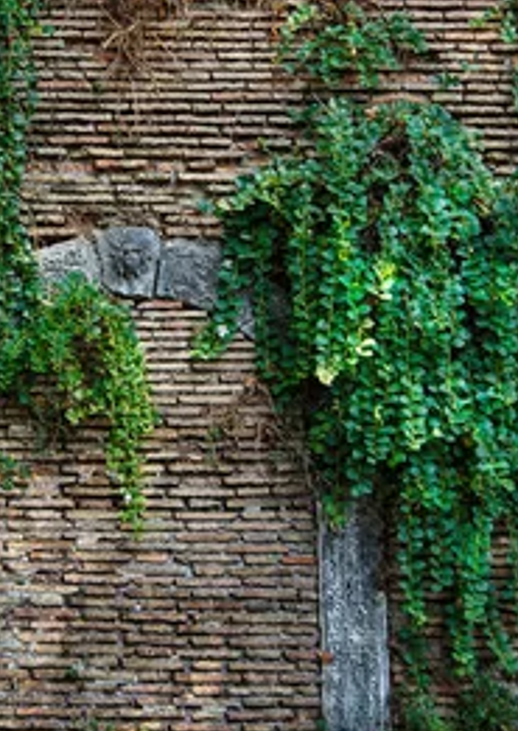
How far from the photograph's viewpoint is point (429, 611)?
21.5ft

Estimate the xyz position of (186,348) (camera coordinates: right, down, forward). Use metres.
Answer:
(-0.33, -0.08, 6.57)

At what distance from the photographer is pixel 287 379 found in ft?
21.4

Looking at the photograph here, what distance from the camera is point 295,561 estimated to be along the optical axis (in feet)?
21.4

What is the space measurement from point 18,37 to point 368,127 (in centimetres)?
166

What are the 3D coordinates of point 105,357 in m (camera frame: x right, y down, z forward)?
(-0.68, -0.04, 6.40)

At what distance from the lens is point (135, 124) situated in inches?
262

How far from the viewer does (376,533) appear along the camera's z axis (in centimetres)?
658

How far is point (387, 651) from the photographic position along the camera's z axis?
21.4 feet

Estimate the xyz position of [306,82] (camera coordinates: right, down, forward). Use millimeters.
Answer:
(226, -1326, 6763)

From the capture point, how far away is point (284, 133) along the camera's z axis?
6723 millimetres

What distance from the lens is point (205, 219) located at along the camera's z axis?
262 inches

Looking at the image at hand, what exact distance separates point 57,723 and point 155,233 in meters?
2.18

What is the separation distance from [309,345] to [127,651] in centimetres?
154

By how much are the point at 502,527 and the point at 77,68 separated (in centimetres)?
284

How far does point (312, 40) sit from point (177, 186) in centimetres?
95

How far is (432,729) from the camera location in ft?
20.9

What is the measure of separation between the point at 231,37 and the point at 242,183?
737mm
